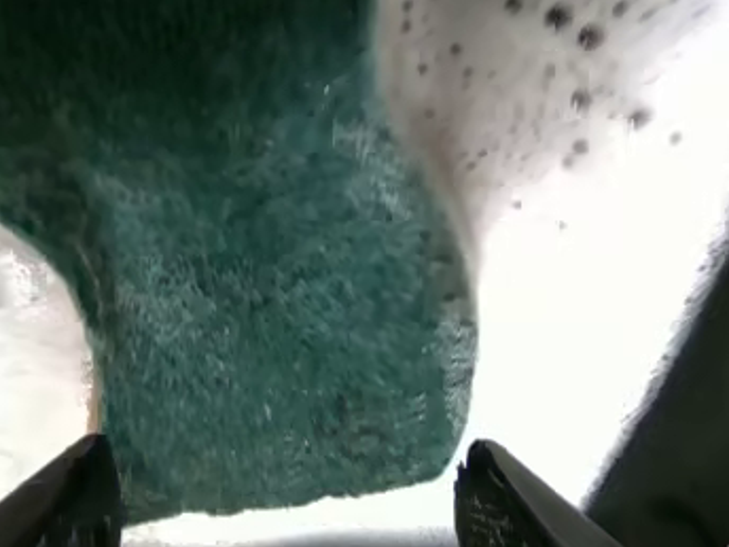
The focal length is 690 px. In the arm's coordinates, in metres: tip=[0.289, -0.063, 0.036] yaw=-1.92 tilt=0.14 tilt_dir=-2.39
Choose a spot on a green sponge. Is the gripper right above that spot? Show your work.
Green sponge: at (159, 166)
Going straight down, the gripper lands at: (267, 365)
Gap right in the picture: about -0.015 m
Gap up in the picture: about 0.037 m
Picture right, in the arm's axes = (cos(yaw), sin(yaw)) = (cos(-1.92), sin(-1.92)) = (-0.342, -0.940)
Picture up, in the arm's axes = (-sin(yaw), cos(yaw)) = (0.940, -0.342)
Move = gap right * picture right + gap up * picture up = -0.015 * (-0.342, -0.940) + 0.037 * (0.940, -0.342) = (0.040, 0.001) m
Goal = tip + move = (0.289, -0.063) + (0.040, 0.001) = (0.329, -0.062) m
Length of the move = sqrt(0.040^2 + 0.001^2) = 0.040 m
Lined up (within 0.02 m)? 0.040 >= 0.02, so no
